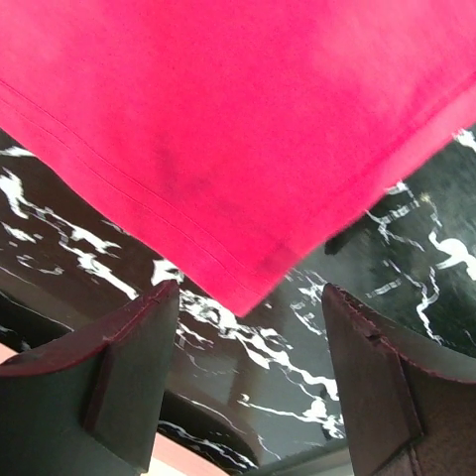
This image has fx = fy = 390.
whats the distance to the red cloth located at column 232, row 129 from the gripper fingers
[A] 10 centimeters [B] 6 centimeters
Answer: B
